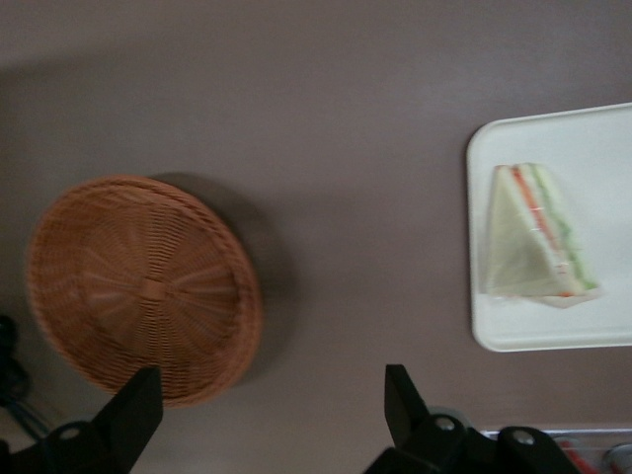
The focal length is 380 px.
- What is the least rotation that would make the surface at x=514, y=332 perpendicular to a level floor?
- 89°
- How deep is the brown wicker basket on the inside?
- 0.047 m
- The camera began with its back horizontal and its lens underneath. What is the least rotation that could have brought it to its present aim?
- 16°
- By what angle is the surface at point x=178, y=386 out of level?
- 50°
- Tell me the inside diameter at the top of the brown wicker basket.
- 0.272 m
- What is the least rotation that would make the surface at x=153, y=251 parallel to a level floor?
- 4°
